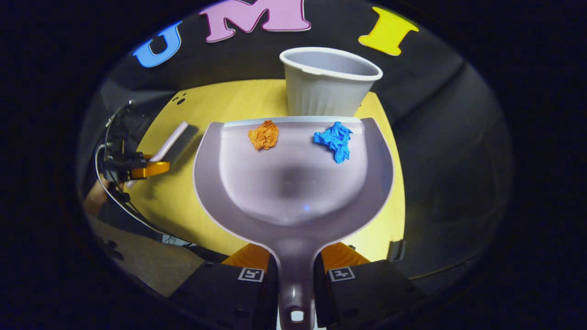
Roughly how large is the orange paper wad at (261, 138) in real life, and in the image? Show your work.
Actual size ≈ 3.9 cm
Edge pixels: (252, 144), (278, 128)
Apparent size = √((278 - 252)² + (144 - 128)²) = 31 px
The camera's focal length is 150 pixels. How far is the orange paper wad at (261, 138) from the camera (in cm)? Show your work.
Depth = focal length × actual size / apparent size = 150 × 3.9 / 31 = 18.9 cm
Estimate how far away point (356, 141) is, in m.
0.17
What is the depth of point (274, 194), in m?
0.16
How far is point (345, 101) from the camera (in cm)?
26.0
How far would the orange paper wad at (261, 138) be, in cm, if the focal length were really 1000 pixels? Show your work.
Depth = focal length × actual size / apparent size = 1000 × 3.9 / 31 = 125.8 cm
